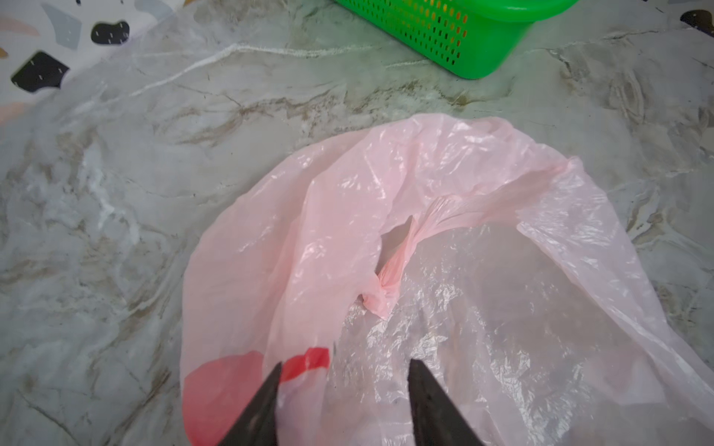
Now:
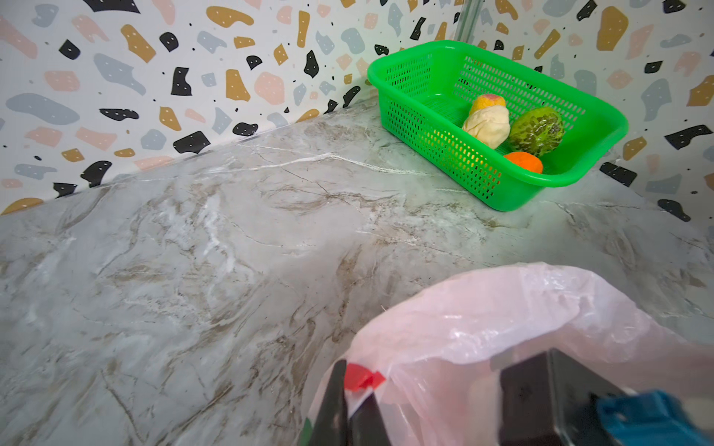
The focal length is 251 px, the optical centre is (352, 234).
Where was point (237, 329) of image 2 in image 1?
[160, 309]
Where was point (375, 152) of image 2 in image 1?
[298, 29]
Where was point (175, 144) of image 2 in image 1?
[16, 80]
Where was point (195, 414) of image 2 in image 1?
[136, 410]
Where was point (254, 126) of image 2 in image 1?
[123, 26]
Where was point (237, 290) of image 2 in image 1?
[151, 263]
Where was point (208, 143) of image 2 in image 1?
[64, 68]
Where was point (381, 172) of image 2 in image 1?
[310, 59]
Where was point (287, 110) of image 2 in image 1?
out of view
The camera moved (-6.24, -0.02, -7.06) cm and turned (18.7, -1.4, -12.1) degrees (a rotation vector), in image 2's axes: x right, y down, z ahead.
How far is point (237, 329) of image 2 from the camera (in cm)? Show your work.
Same point in image 1: (160, 309)
Lens distortion: small, but non-square pixels can throw off triangulation
Depth ≈ 28.6 cm
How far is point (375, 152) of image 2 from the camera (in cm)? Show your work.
Same point in image 1: (298, 29)
Lens distortion: small, but non-square pixels can throw off triangulation
Depth ≈ 46.8 cm
